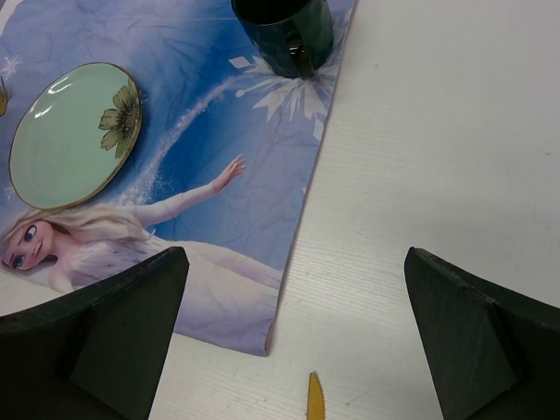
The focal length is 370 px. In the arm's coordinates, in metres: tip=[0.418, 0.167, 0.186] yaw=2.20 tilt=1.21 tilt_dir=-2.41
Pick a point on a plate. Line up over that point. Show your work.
Plate: pixel (77, 133)
Where the gripper would land: (353, 295)
Gap right in the image: about -0.340 m
Gap up in the image: about 0.209 m
Image right, in the arm's axes = (cos(yaw), sin(yaw)) = (cos(2.20), sin(2.20)) = (-0.589, 0.808)
Image up, in the arm's axes = (-sin(yaw), cos(yaw)) = (-0.808, -0.589)
Move = gap right * image right + gap up * image up = -0.340 * (-0.589, 0.808) + 0.209 * (-0.808, -0.589) = (0.031, -0.398) m
New position = tip + move = (0.418, 0.167) + (0.031, -0.398) = (0.449, -0.231) m
Distance to move = sqrt(0.031^2 + (-0.398)^2) = 0.399 m
Lined up to begin with (within 0.02 m)? 0.399 >= 0.02, so no
